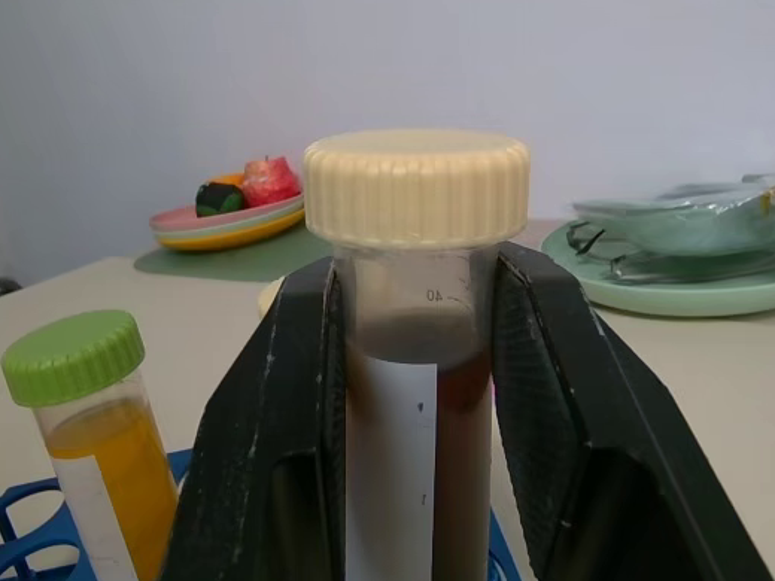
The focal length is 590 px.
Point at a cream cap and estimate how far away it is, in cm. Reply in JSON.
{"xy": [431, 188], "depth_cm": 7.2}
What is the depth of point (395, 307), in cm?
8.2
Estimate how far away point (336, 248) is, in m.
0.084
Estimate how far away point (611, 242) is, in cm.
42.1
